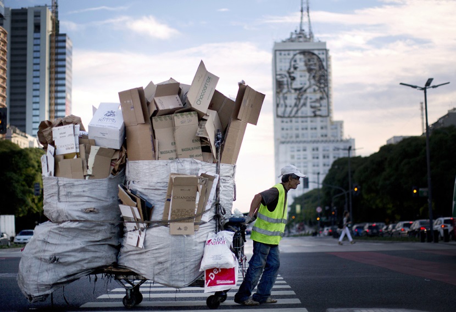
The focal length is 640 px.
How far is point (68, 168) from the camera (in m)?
7.789
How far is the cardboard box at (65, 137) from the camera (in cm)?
796.5
